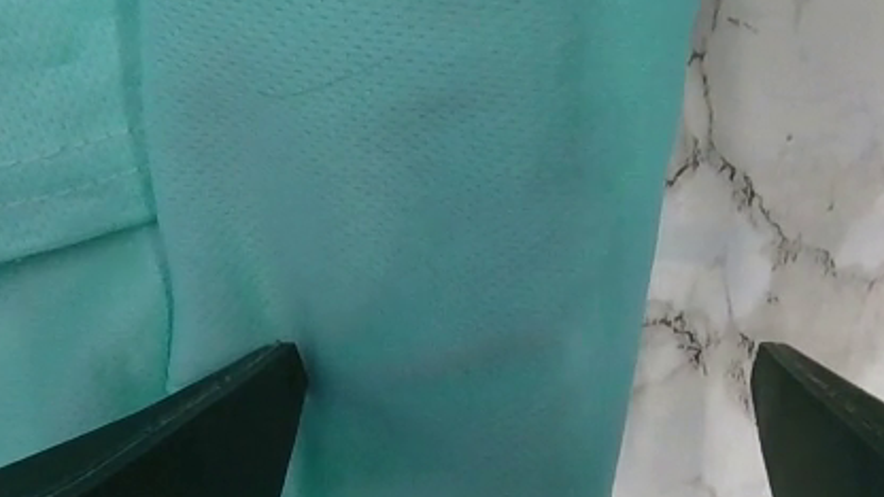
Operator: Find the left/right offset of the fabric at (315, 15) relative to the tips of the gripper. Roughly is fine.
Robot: It comes to 3 centimeters to the left.
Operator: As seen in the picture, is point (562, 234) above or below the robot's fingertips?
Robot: Point (562, 234) appears above the robot's fingertips in the picture.
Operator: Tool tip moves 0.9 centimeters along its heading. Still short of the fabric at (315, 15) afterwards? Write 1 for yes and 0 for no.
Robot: 1
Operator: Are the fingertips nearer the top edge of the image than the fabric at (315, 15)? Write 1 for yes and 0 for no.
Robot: 0.
